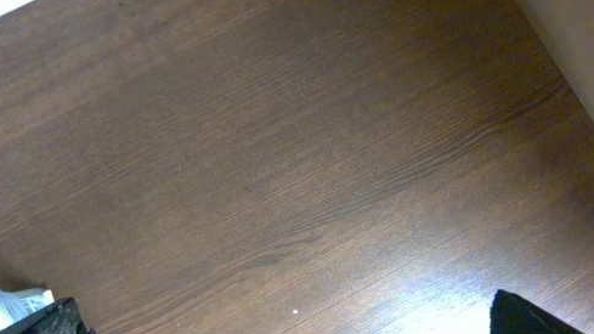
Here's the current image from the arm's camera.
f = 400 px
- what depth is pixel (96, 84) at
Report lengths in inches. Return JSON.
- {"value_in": 18.1}
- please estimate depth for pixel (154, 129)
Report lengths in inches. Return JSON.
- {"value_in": 18.1}
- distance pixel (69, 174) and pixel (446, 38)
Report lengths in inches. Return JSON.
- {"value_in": 19.3}
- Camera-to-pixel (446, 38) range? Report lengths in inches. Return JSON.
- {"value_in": 20.2}
